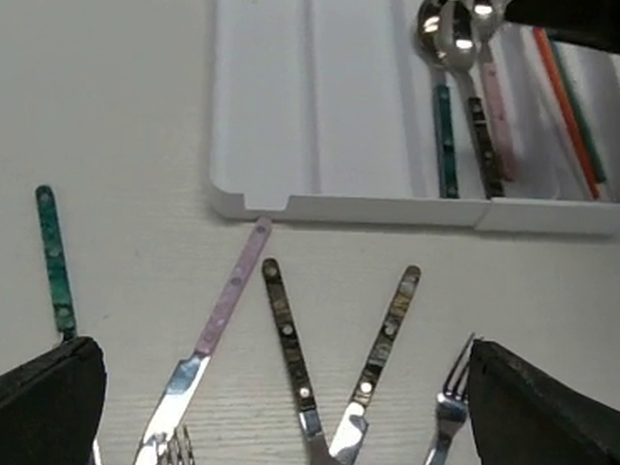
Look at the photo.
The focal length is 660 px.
How far off is pixel (490, 402) from whoever took this picture? Answer: ~12.7 cm
Estimate the true distance between pixel (490, 402) and pixel (306, 226). Answer: ~38.0 cm
Say whether pixel (223, 278) is located less than 30 cm from the camera that shot this. Answer: No
How far do you reckon pixel (224, 429) is from pixel (223, 278)? Answer: ~10.8 cm
